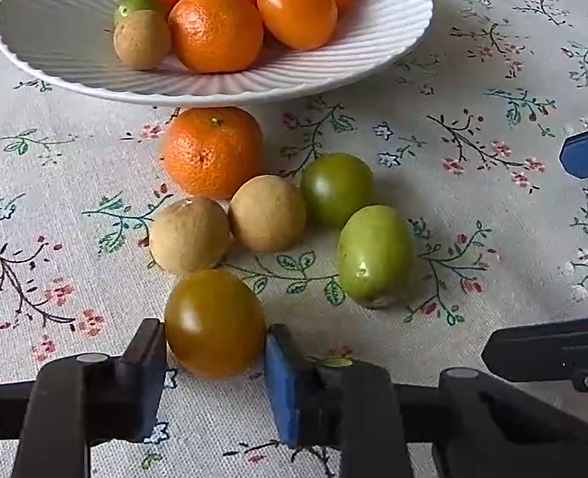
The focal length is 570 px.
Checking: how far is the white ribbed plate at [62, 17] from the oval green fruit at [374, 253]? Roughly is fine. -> around 8 inches
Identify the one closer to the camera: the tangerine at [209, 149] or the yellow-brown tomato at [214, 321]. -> the yellow-brown tomato
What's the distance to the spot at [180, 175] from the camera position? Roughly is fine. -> around 8 inches
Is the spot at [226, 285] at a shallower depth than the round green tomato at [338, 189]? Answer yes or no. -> yes
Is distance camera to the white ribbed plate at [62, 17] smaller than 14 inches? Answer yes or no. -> yes
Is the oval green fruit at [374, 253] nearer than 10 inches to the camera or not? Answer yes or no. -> yes
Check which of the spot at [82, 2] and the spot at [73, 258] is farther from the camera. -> the spot at [82, 2]
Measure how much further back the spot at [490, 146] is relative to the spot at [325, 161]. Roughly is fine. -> around 2 inches
